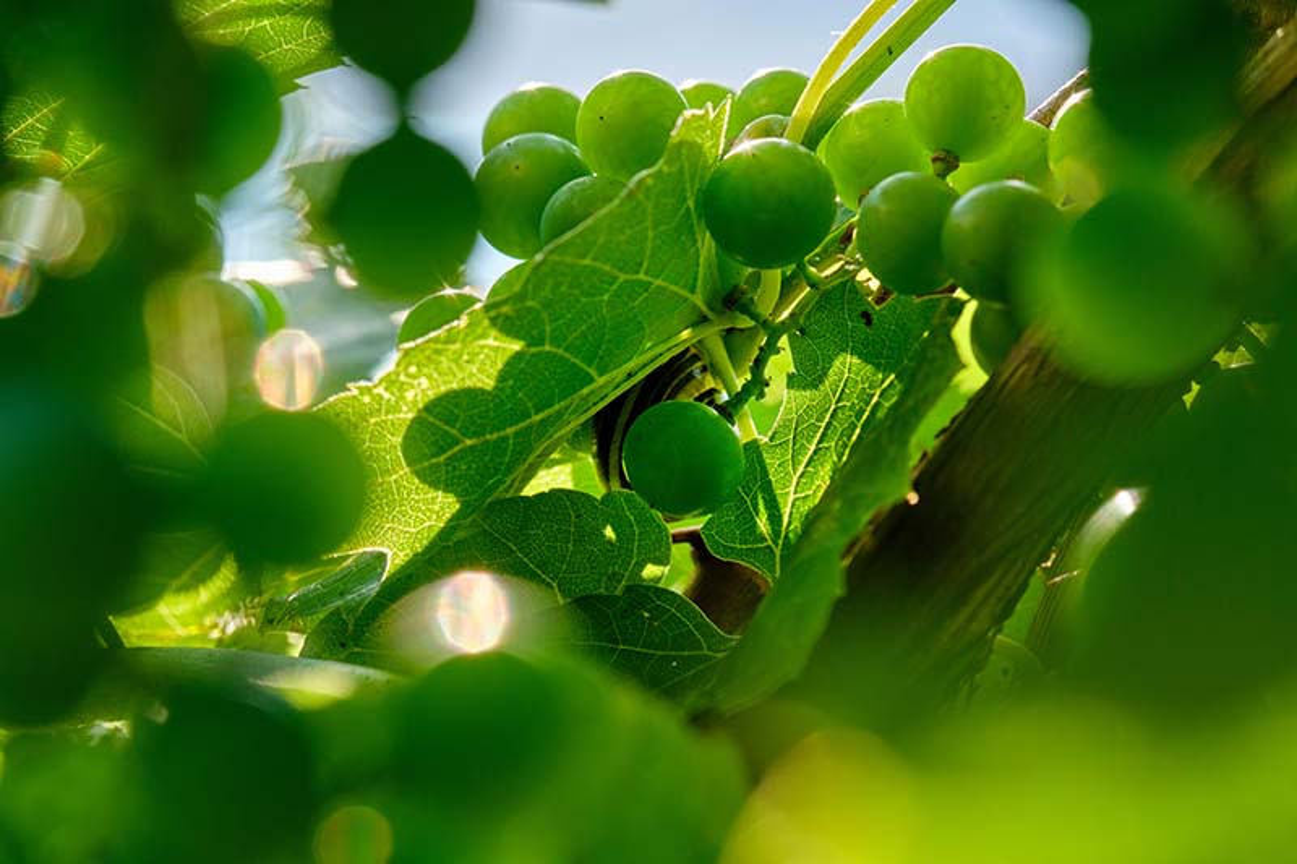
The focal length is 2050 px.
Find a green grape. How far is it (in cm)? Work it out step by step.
Pixel: (1138, 286)
Endpoints: (1041, 326), (1245, 240)
Size in the image = √((1245 − 1041)² + (326 − 240)²) = 221 px
Physical size ≈ 1.4 cm
Depth = focal length × physical size / size in the image = 2050 × 1.4 / 221 = 13.0 cm
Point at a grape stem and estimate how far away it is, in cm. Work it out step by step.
Pixel: (727, 381)
Endpoints: (707, 336), (753, 438)
Size in the image = √((753 − 707)² + (438 − 336)²) = 112 px
Physical size ≈ 1.5 cm
Depth = focal length × physical size / size in the image = 2050 × 1.5 / 112 = 27.5 cm
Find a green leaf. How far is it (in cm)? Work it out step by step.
Pixel: (537, 355)
Endpoints: (346, 547), (722, 122)
Size in the image = √((722 − 346)² + (547 − 122)²) = 567 px
Physical size ≈ 6.7 cm
Depth = focal length × physical size / size in the image = 2050 × 6.7 / 567 = 24.2 cm
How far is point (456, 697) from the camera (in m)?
0.13
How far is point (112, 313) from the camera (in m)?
0.13
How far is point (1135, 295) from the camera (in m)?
0.13
